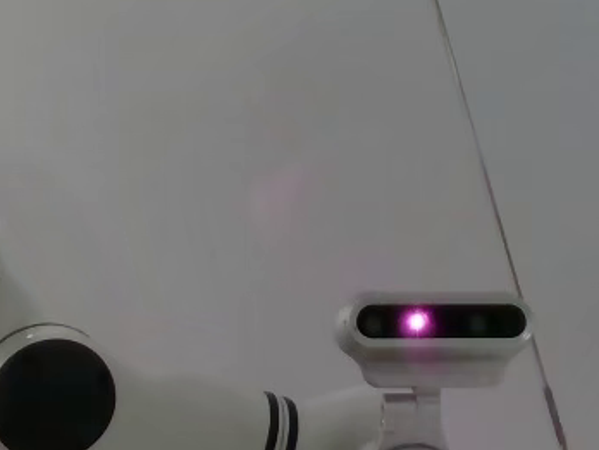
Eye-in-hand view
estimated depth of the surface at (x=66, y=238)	32.4 inches
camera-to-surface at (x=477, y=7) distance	31.3 inches
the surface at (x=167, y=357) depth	32.2 inches
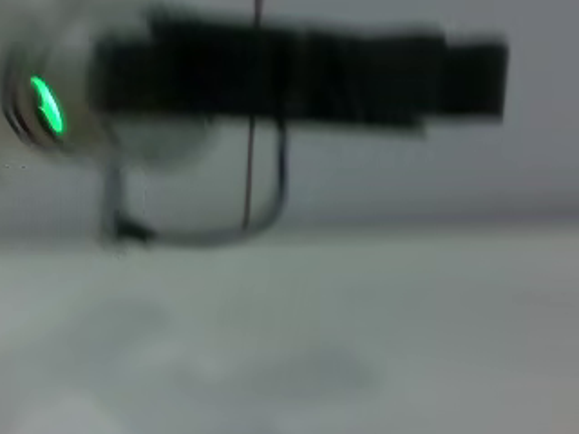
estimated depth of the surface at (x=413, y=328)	27.4 inches
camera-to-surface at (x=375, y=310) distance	28.0 inches
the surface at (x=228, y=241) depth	30.7 inches
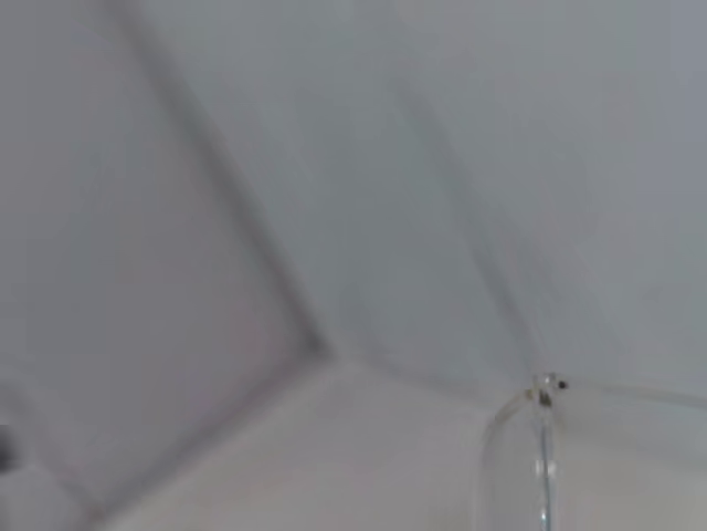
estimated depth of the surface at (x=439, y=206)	23.7 inches
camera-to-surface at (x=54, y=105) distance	29.8 inches
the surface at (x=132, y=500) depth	33.6 inches
